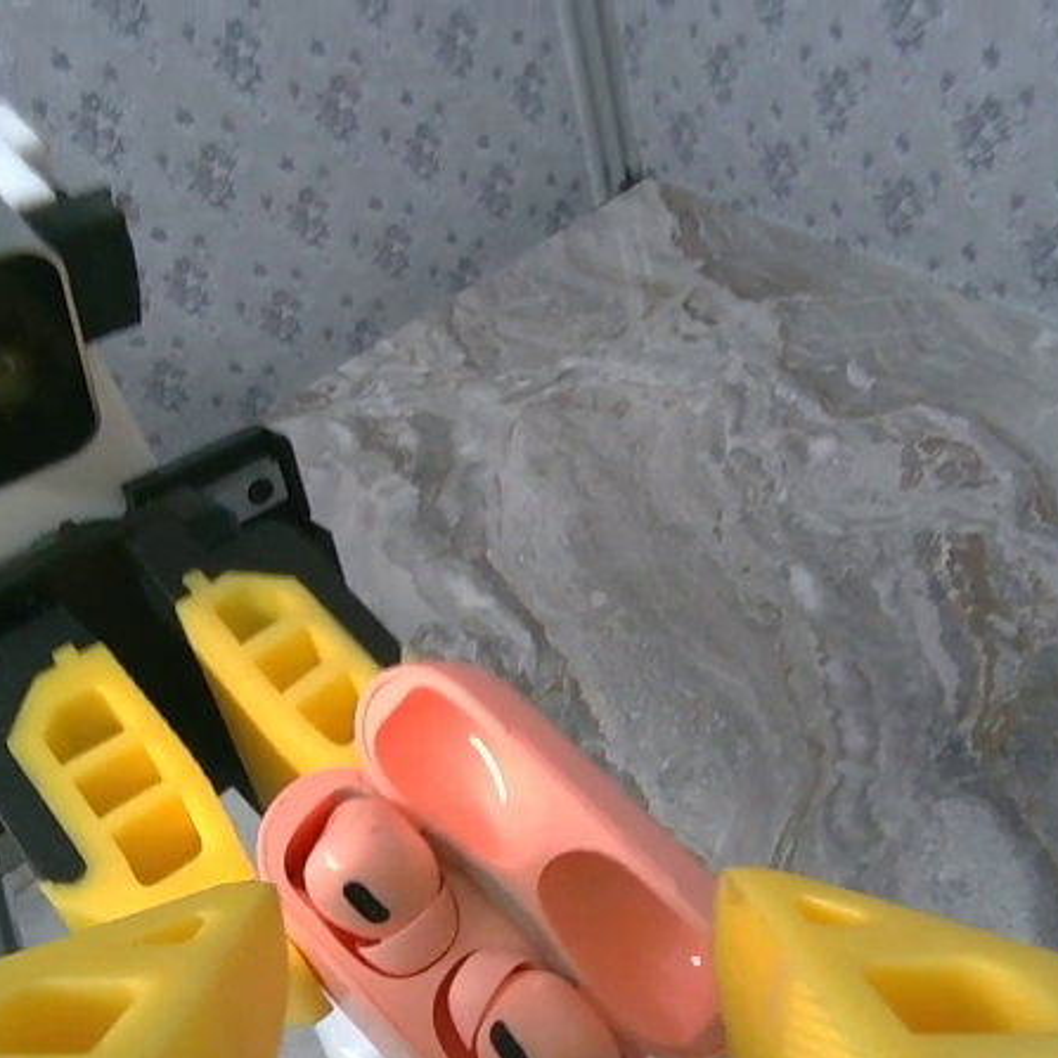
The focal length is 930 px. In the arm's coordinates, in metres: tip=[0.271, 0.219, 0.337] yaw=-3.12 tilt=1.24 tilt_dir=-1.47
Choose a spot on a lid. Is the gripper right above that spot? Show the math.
Lid: at (462, 751)
Going straight down, the gripper lands at: (530, 972)
Gap right in the image ≈ -0.005 m
Gap up in the image ≈ 0.022 m
Image right, in the arm's axes = (cos(yaw), sin(yaw)) = (cos(-3.12), sin(-3.12)) = (-1.000, -0.022)
Image up, in the arm's axes = (-sin(yaw), cos(yaw)) = (0.022, -1.000)
Move = gap right · image right + gap up · image up = -0.005 · (-1.000, -0.022) + 0.022 · (0.022, -1.000) = (0.005, -0.022) m
Goal = tip + move = (0.271, 0.219) + (0.005, -0.022) = (0.276, 0.197) m
Length of the move = √(0.005² + (-0.022)²) = 0.023 m
Lined up (within 0.02 m)? 0.023 ≥ 0.02, so no
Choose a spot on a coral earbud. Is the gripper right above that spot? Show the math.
Coral earbud: at (545, 1052)
Going straight down, the gripper lands at: (530, 972)
Gap right in the image ≈ 0.001 m
Gap up in the image ≈ -0.008 m
Image right, in the arm's axes = (cos(yaw), sin(yaw)) = (cos(-3.12), sin(-3.12)) = (-1.000, -0.022)
Image up, in the arm's axes = (-sin(yaw), cos(yaw)) = (0.022, -1.000)
Move = gap right · image right + gap up · image up = 0.001 · (-1.000, -0.022) + (-0.008) · (0.022, -1.000) = (-0.001, 0.008) m
Goal = tip + move = (0.271, 0.219) + (-0.001, 0.008) = (0.270, 0.227) m
Length of the move = √((-0.001)² + 0.008²) = 0.008 m
Lined up (within 0.02 m)? 0.008 < 0.02, so yes
